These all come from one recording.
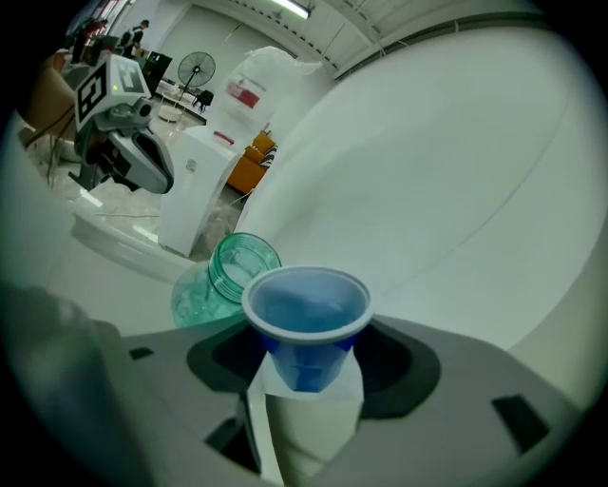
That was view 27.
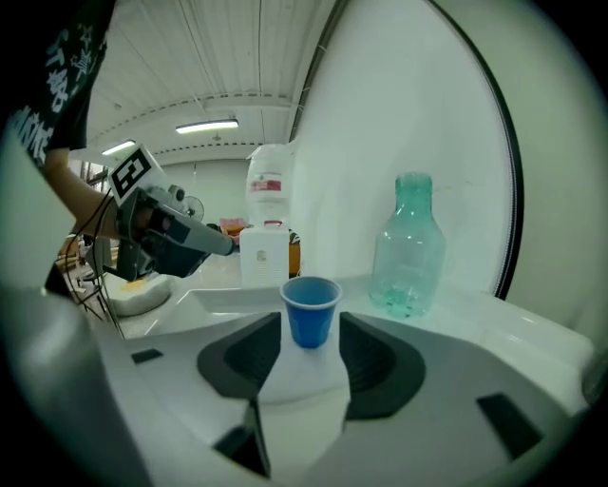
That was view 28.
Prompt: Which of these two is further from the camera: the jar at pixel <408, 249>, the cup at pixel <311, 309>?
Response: jar

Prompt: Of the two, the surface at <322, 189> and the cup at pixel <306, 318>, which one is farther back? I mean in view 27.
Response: surface at <322, 189>

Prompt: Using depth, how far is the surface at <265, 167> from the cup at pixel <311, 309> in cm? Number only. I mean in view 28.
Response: 80.8

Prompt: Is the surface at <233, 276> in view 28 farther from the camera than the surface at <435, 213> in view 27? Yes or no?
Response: yes

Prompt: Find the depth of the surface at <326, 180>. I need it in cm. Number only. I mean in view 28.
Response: 96.7

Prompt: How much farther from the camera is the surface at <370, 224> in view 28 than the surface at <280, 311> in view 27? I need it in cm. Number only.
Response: 40.8

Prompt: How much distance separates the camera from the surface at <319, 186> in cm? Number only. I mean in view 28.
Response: 112.4

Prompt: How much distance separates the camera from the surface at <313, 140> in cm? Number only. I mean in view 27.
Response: 65.7

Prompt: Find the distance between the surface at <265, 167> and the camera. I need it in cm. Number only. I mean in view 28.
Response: 74.1

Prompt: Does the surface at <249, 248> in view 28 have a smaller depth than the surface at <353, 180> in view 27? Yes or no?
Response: no

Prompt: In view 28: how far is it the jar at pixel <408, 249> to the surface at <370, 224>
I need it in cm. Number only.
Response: 32.9

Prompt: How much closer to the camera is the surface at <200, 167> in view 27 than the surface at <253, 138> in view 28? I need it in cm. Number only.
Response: 264.3

